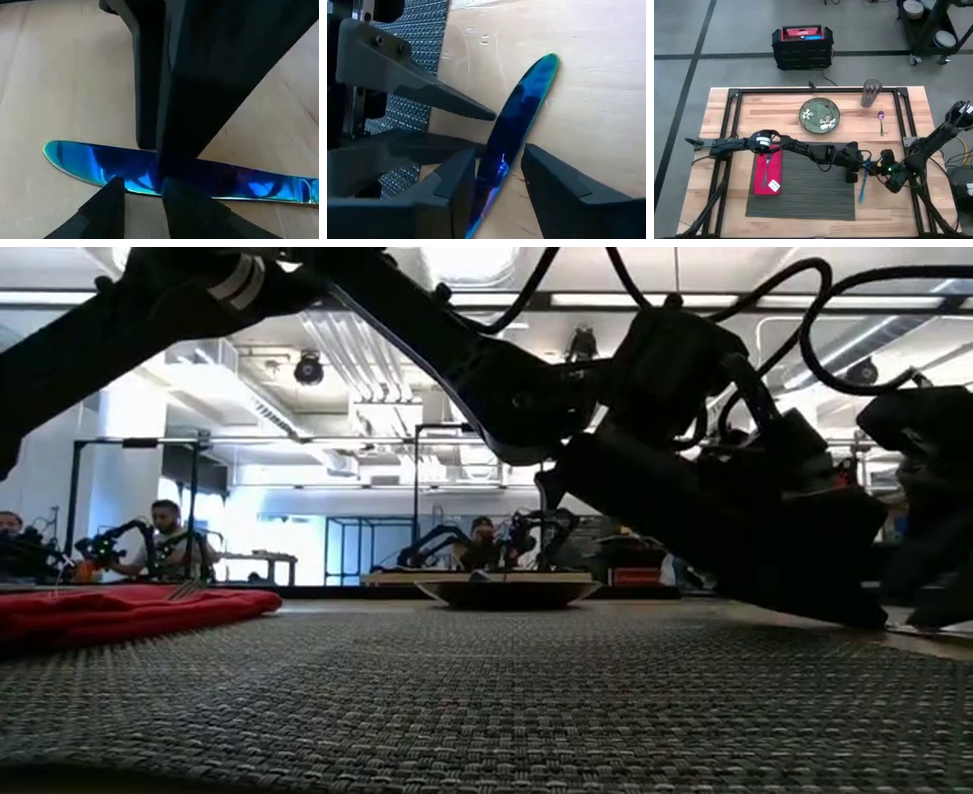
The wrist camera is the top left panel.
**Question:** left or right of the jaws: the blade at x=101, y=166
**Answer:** Left

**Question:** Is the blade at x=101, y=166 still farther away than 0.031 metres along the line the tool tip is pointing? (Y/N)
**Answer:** N

